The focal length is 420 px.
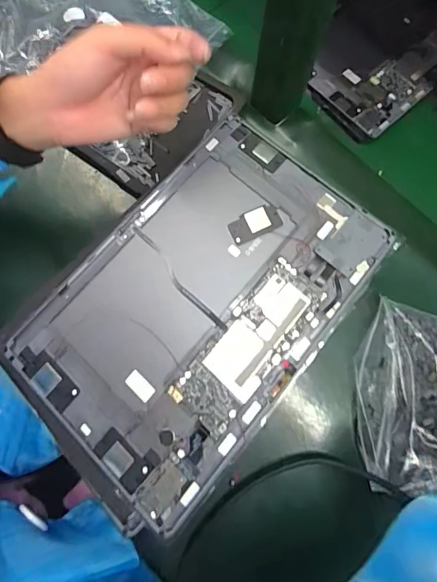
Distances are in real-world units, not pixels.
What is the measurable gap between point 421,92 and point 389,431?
35.1cm

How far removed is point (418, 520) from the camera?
290 millimetres

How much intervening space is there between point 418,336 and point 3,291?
0.41m

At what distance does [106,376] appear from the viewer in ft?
1.04

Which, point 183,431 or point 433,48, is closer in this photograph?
point 183,431

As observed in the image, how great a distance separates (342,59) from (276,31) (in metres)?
0.19

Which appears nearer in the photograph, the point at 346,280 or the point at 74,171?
the point at 346,280

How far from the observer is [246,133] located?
0.33m

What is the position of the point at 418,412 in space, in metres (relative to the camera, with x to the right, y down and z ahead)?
(0.170, 0.090, 0.399)

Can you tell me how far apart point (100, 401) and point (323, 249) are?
19.1 cm

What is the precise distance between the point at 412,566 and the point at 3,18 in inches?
24.63

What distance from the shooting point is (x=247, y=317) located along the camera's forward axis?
1.041ft

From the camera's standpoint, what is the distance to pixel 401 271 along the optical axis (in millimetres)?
409

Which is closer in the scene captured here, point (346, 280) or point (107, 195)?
point (346, 280)

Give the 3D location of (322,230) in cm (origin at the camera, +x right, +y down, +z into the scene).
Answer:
(8.0, -5.3, 32.3)

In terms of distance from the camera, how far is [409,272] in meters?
0.41

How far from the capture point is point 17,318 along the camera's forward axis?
319 millimetres

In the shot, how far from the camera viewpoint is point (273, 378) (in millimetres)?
312

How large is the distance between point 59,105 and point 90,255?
0.378 ft

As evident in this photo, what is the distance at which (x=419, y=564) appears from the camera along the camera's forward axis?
0.919 ft

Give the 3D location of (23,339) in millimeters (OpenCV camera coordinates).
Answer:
(-140, 27, 318)
